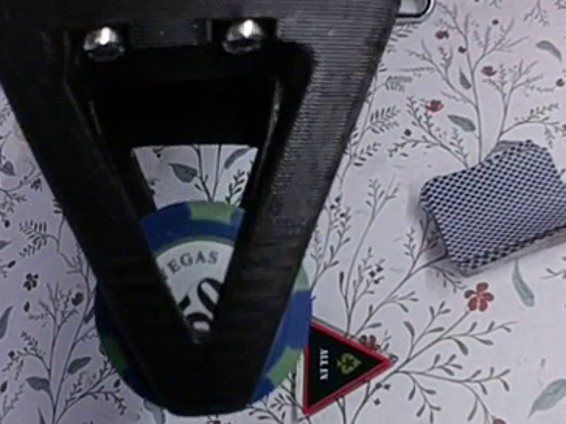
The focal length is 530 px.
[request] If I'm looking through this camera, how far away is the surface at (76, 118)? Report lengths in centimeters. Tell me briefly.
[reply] Roughly 7.2 centimeters.
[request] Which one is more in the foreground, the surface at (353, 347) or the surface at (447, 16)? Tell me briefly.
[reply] The surface at (353, 347) is nearer the lens.
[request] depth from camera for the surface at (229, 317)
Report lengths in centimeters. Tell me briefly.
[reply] I'd say 8.2 centimeters.
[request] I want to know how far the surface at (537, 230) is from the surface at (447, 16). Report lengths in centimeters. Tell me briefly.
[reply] My estimate is 23.4 centimeters.
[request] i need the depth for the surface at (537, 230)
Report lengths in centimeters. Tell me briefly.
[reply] Around 28.0 centimeters.
